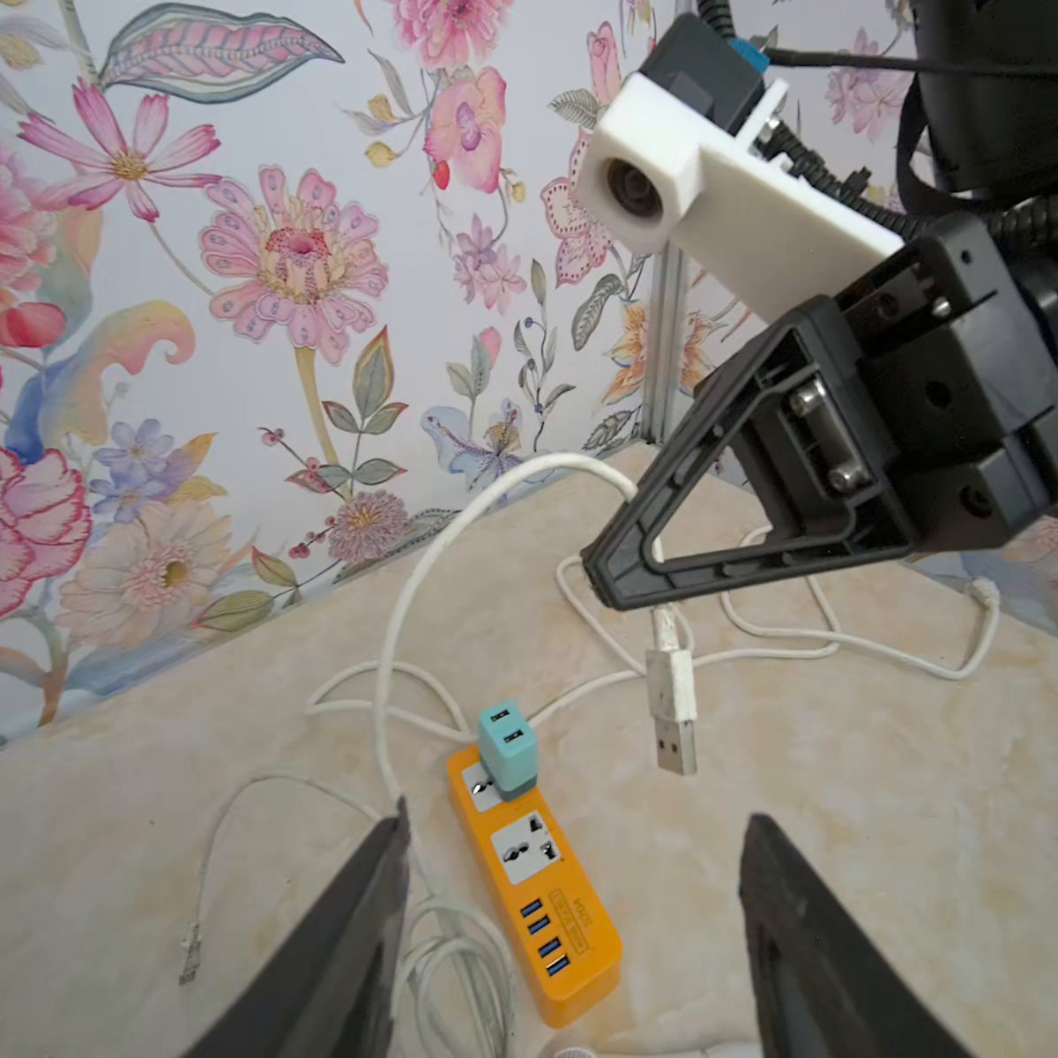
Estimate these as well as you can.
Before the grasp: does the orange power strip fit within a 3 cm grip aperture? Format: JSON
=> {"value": false}
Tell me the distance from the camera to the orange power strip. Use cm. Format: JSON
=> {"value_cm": 33.1}
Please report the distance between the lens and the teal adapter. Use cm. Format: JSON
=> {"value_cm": 37.9}
